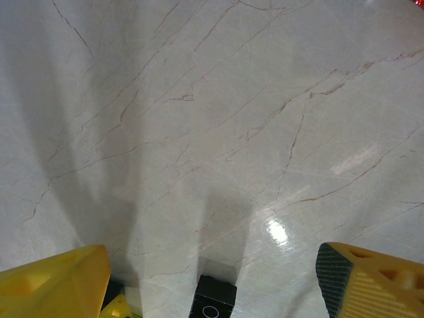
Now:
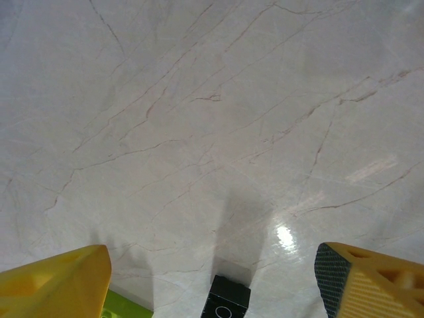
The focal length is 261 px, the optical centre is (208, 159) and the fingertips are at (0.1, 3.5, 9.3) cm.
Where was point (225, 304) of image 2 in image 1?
[211, 304]
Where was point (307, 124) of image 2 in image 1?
[280, 119]
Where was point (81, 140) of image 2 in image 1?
[55, 147]
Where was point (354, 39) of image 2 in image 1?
[319, 33]
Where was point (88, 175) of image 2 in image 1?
[66, 182]
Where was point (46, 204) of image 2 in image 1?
[25, 215]
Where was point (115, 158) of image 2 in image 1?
[92, 163]
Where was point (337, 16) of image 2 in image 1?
[301, 11]
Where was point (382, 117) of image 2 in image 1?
[351, 109]
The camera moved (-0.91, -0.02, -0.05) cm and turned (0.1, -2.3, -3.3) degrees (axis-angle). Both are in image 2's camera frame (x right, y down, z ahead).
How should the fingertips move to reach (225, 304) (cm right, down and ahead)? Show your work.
Same point in image 1: (211, 304)
Lens distortion: small
Corrected for the turn = (211, 304) rotated by (-0.1, 2.3, 3.3) degrees = (213, 305)
Parallax in x = 213 - 225 = -12 px
Pixels from centre = 213 - 208 = 5 px
Depth = (focal length * move right - pixels from centre * move ahead) / parallax = (261 * (-0.91) - 5 * (-0.05)) / (-12) = (-237.51 - (-0.25)) / (-12) = -237.26 / (-12) = 19.8 cm
Right of the camera = (x - centre x) * depth / focal length = (225 - 208) * 19.8 / 261 = 1.3 cm
Down from the camera = (y - centre y) * depth / focal length = (304 - 159) * 19.8 / 261 = 11.0 cm
From the fingertips = (right, down, depth) - fingertips = (1.3, 11.0, 19.8) - (0.1, 3.5, 9.3) = (1.2, 7.5, 10.5) cm
Would closing now pinch that exact spot? no
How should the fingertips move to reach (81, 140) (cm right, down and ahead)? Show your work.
Same point in image 1: (55, 147)
Lens distortion: small, but the parallax is too slight for a reliable depth
Depth: about 21.9 cm
Right of the camera: about -10.8 cm
Down from the camera: about -1.7 cm
From the fingertips = (right, down, depth) - fingertips = (-10.8, -1.7, 21.9) - (0.1, 3.5, 9.3) = (-10.9, -5.2, 12.6) cm
Would closing now pinch that exact spot? no
